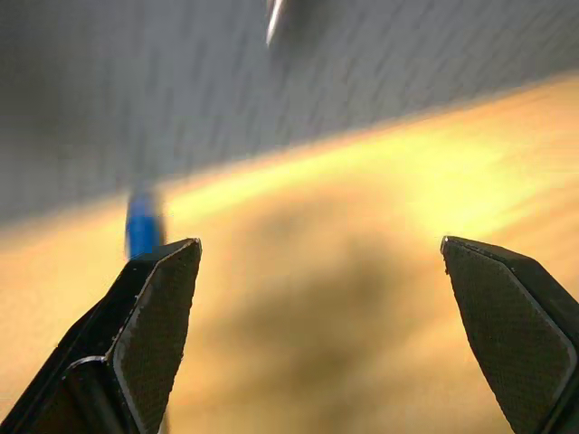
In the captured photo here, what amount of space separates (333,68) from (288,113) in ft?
0.146

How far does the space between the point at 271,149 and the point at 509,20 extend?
212mm

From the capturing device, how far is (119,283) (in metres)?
0.070

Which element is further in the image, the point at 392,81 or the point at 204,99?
the point at 392,81

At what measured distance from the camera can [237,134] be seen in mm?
261

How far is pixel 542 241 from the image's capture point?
21.6 cm

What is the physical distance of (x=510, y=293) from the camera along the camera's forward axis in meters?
0.073

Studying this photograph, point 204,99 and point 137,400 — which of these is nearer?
point 137,400

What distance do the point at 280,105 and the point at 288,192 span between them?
0.064 m

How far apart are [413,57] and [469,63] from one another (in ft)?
0.194

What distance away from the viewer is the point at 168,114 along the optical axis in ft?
0.758

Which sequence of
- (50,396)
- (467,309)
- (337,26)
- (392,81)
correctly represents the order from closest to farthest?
(50,396)
(467,309)
(337,26)
(392,81)

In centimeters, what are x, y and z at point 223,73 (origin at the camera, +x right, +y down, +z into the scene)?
(-4.0, -9.1, 22.2)

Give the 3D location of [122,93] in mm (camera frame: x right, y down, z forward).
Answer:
(-98, -75, 210)

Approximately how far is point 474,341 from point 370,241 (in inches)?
5.24

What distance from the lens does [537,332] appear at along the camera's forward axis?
6.5 centimetres

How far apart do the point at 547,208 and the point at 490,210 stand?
0.038 metres

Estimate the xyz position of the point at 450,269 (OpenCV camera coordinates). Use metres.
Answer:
(0.047, 0.014, 0.101)

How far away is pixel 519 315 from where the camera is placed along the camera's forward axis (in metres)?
0.070

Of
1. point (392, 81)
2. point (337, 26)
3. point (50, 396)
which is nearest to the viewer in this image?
point (50, 396)

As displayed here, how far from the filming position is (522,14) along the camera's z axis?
27.4 centimetres

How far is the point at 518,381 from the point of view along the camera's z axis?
71mm

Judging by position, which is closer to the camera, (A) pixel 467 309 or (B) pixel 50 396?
(B) pixel 50 396
